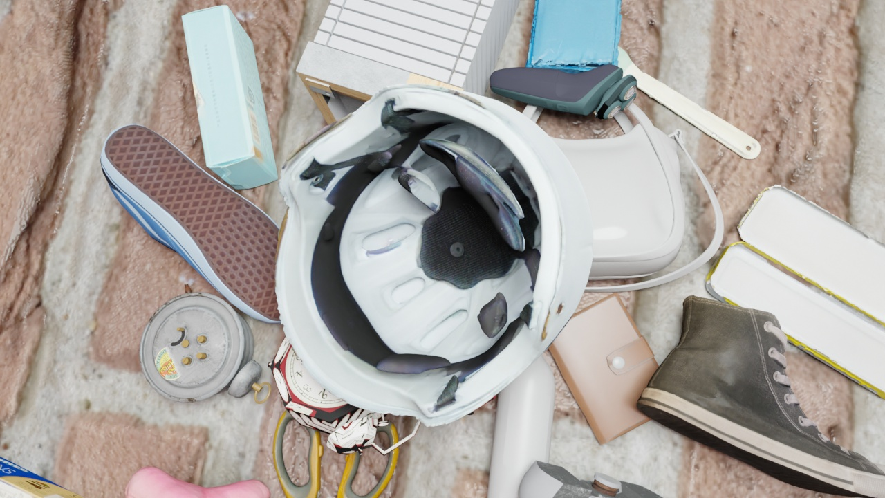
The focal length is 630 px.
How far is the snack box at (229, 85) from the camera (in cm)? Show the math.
Opposite edges: (211, 6), (246, 189)
Actual span ≈ 19.3 cm
Span in pixels = √((246 - 211)² + (189 - 6)²) = 186 px
Depth = focal length · actual span / span in pixels = 630 · 19.3 / 186 = 65.4 cm
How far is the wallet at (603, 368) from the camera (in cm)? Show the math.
Opposite edges: (579, 311), (641, 424)
Actual span ≈ 12.4 cm
Span in pixels = √((641 - 579)² + (424 - 311)²) = 129 px
Depth = focal length · actual span / span in pixels = 630 · 12.4 / 129 = 60.6 cm
